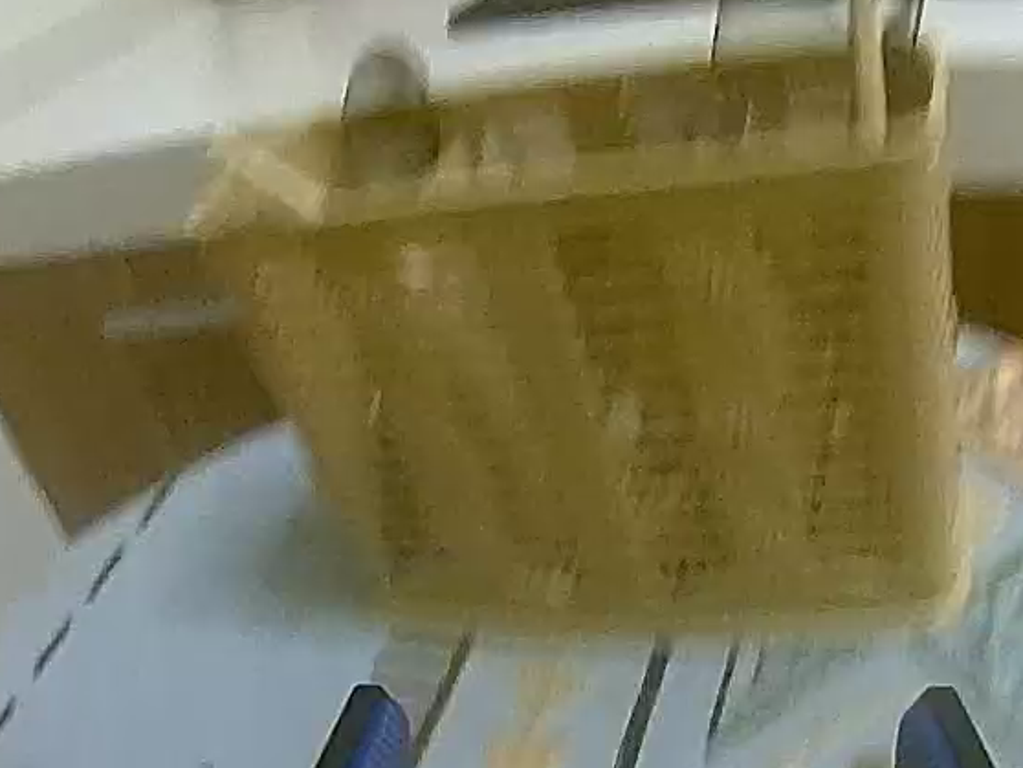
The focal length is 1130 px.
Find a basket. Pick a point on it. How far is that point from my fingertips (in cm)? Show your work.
Where the fingertips would meet: pixel (672, 759), depth ≈ 12.9 cm
Basket: pixel (607, 351), depth ≈ 25.8 cm
Forward = object depth − fingertip depth = 25.8 − 12.9 = 12.9 cm
Right of the fingertips ≈ -1.4 cm
Down from the fingertips ≈ -5.9 cm
Distance = √(forward² + right² + down²) = √(12.9² + (-1.4)² + (-5.9)²) = 14.3 cm
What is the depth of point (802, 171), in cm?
22.0
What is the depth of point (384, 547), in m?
0.33
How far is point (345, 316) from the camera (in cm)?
26.9
